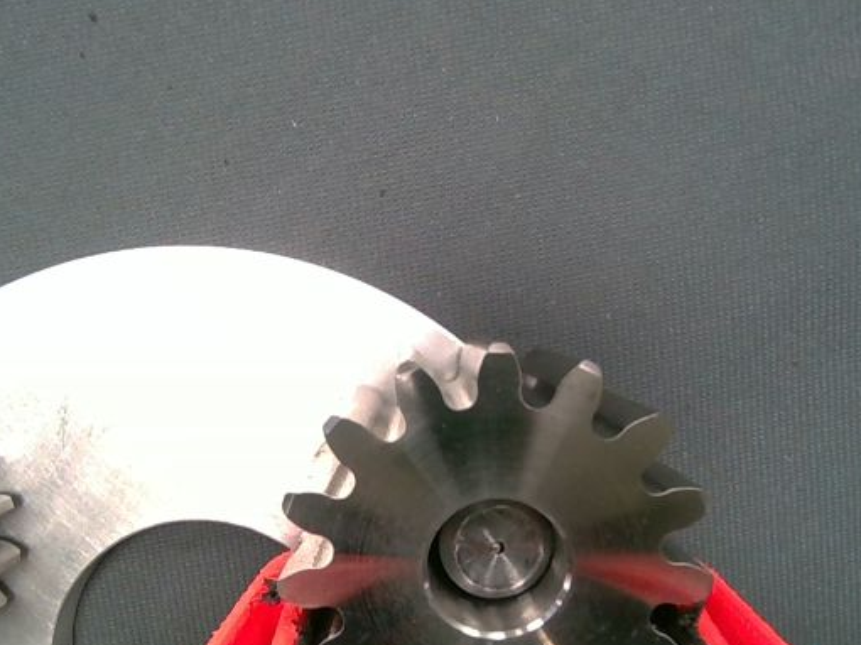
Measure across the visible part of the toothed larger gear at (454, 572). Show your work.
Real size ≈ 4.3 cm
Edges: (331, 632), (669, 471)
Size in pixels = √((669 − 331)² + (632 − 471)²) = 374 px
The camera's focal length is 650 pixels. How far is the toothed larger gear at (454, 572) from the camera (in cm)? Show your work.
Depth = focal length × real size / size in pixels = 650 × 4.3 / 374 = 7.5 cm
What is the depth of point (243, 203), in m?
0.106
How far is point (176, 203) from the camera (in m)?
0.105
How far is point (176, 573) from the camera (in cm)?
11.1
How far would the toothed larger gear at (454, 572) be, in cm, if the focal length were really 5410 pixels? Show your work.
Depth = focal length × real size / size in pixels = 5410 × 4.3 / 374 = 62.2 cm
